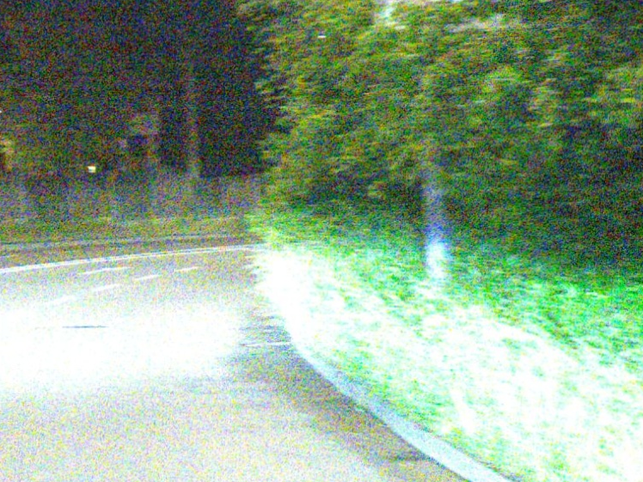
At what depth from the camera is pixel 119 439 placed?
59.7 ft

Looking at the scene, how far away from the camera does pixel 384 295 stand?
70.4 feet

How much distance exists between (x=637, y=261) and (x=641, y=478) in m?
5.32

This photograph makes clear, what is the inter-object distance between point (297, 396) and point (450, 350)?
387 centimetres

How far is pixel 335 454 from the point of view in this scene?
1695cm

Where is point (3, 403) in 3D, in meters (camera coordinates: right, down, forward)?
(-2.33, 1.18, 21.53)

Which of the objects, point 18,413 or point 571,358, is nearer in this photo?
point 571,358

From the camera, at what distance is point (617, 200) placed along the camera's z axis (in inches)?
659

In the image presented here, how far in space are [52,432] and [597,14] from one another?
14.2 ft

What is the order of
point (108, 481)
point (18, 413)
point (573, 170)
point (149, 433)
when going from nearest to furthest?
point (108, 481) → point (573, 170) → point (149, 433) → point (18, 413)

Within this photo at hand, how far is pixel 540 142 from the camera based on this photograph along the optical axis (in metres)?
18.2

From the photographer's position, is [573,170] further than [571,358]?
Yes

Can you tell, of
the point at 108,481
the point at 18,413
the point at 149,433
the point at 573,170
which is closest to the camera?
the point at 108,481

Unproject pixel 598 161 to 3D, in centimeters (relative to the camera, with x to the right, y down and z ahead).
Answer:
(160, -46, 1711)

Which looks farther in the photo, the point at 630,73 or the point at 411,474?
the point at 630,73

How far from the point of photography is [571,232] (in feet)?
57.2

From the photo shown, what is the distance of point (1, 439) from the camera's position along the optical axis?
1816cm

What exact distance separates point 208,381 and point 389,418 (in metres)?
4.32

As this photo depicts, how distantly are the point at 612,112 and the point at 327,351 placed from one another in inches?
415

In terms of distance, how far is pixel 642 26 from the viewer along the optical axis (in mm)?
18898

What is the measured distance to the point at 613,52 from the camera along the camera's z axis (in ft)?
56.0

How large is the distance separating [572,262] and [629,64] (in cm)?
143

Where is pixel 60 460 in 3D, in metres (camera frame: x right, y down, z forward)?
(-1.48, 1.24, 16.65)
